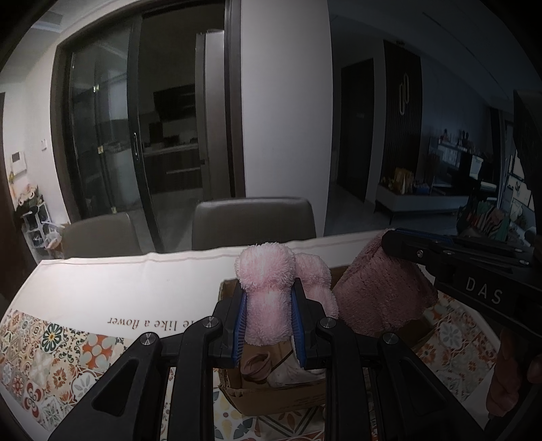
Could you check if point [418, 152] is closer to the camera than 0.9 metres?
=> no
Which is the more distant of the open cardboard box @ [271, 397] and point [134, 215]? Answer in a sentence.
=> It's point [134, 215].
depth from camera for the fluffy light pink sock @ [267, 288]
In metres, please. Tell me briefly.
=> Maybe 0.094 metres.
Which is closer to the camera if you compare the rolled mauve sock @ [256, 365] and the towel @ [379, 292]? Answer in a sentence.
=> The towel is nearer the lens.
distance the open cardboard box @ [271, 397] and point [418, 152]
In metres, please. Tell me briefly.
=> Roughly 3.105 metres in a straight line.
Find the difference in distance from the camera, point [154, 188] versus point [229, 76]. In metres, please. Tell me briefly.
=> by 2.004 metres
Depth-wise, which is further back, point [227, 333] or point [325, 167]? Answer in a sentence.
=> I think point [325, 167].
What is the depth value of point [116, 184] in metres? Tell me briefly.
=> About 1.263 metres.
